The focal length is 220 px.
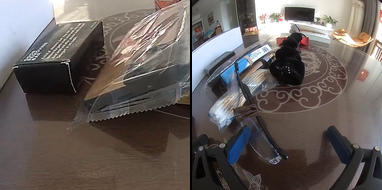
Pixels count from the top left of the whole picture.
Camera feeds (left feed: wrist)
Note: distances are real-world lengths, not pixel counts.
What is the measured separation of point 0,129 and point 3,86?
75 mm

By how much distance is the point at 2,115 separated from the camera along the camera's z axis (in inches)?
7.70

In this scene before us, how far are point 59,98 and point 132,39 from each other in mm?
95

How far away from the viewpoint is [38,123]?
17.5 cm

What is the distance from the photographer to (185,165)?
0.124 m

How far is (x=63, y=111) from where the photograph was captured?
183mm

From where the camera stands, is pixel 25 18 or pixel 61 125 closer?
pixel 61 125

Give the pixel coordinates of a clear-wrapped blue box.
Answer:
(161, 65)

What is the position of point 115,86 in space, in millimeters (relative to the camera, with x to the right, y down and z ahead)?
(14, -6, 151)

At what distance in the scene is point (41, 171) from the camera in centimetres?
13.7

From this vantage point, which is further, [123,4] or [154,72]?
[123,4]

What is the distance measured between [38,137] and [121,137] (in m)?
0.064

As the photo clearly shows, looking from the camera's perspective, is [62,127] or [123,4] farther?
[123,4]

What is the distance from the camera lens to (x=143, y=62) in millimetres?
154

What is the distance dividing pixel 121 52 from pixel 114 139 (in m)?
0.094

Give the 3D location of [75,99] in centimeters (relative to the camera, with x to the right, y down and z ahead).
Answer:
(-1.7, 0.4, 19.3)

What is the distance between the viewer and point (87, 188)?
0.401ft

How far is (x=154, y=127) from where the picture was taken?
15.3 centimetres

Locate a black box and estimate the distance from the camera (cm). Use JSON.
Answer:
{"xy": [60, 58], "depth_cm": 18.5}
